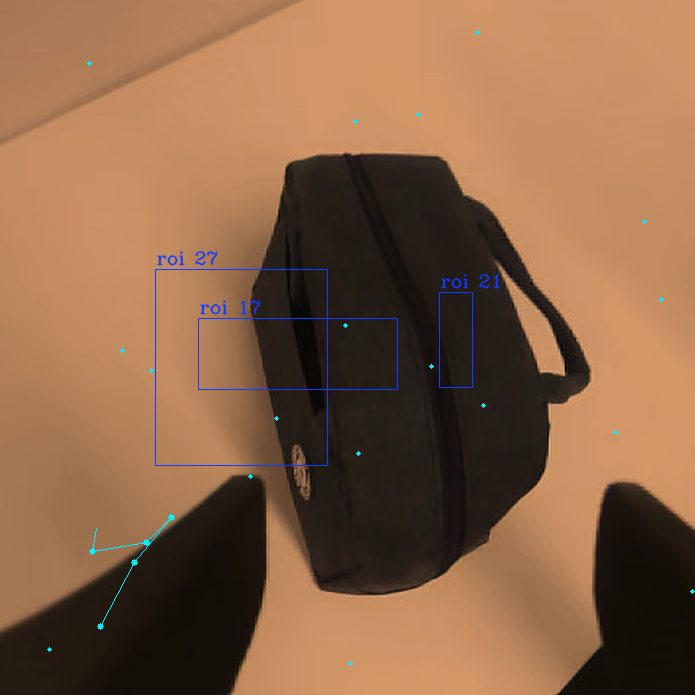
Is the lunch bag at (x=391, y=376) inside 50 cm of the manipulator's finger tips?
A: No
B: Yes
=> B: Yes
